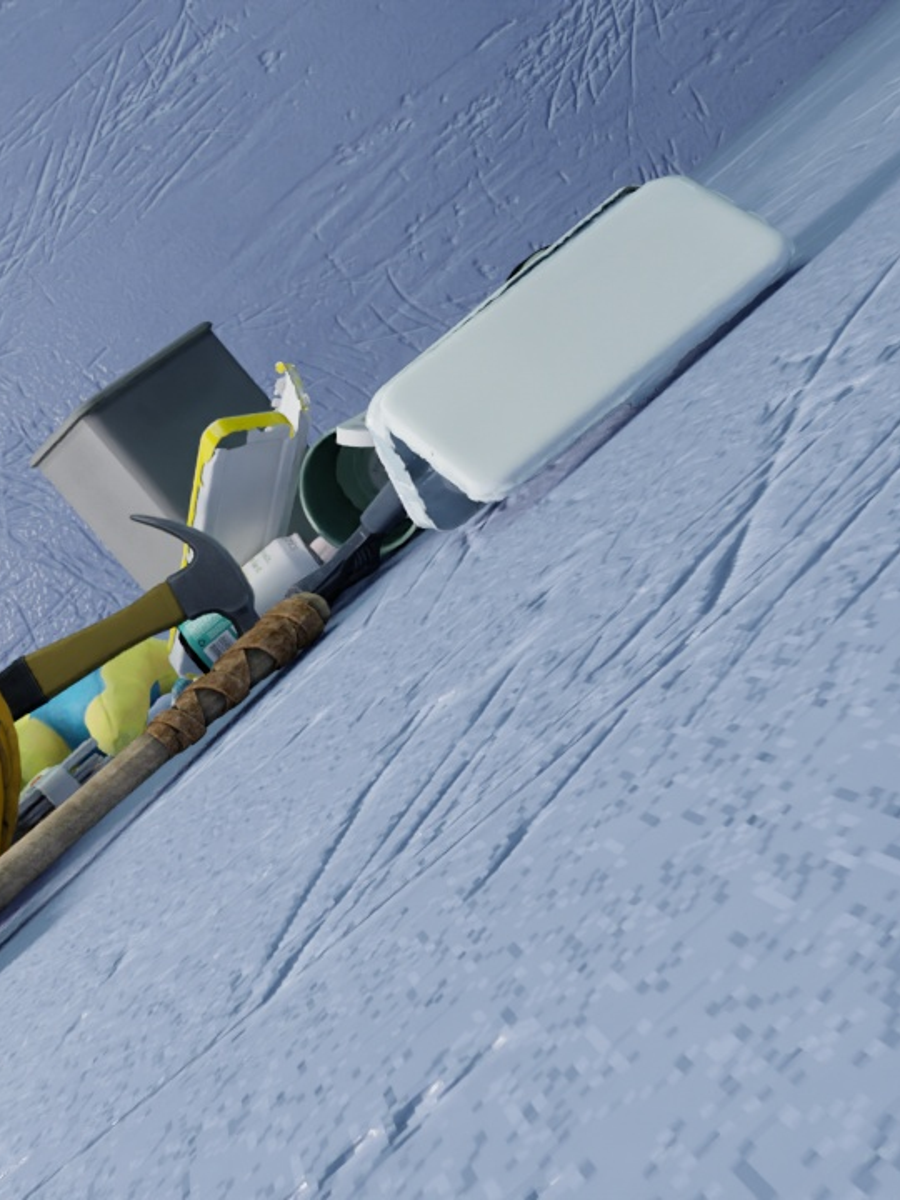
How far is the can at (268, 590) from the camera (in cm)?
97.3
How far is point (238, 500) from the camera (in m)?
0.98
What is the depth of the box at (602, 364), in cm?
74.9
